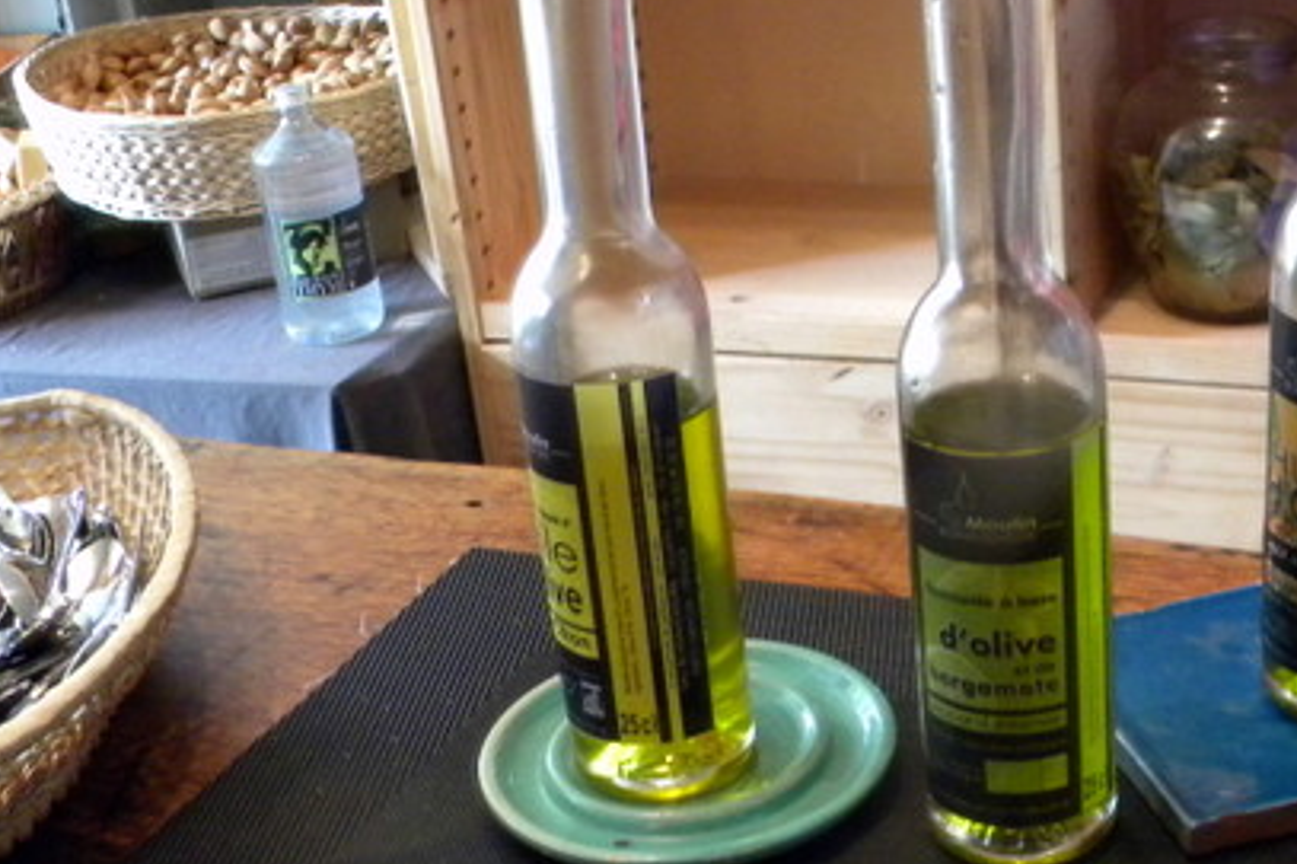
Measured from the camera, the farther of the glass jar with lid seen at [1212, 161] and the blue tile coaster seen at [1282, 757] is the glass jar with lid.
